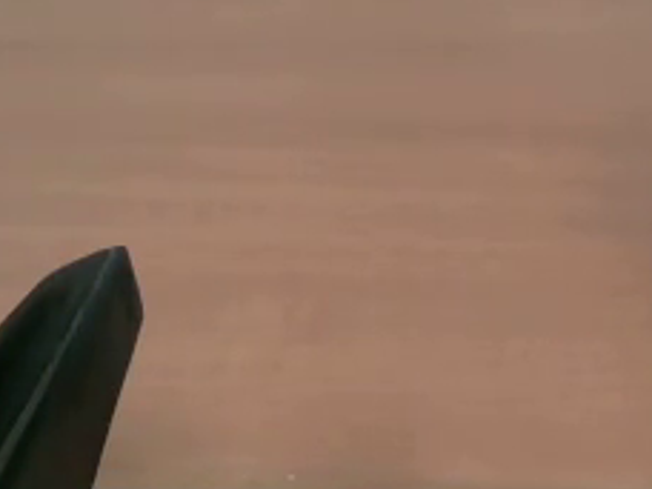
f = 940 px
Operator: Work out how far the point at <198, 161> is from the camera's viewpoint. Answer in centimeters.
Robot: 53.8 centimeters
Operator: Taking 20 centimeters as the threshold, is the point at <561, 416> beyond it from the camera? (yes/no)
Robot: yes
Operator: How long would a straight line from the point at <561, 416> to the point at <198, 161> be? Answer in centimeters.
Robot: 26.4 centimeters
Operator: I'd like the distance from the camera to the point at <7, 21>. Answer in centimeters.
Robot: 69.7 centimeters
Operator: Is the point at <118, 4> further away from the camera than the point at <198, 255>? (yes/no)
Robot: yes
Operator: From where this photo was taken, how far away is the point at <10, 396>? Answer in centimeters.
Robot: 9.9 centimeters
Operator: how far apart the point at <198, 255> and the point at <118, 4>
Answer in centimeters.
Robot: 31.3 centimeters
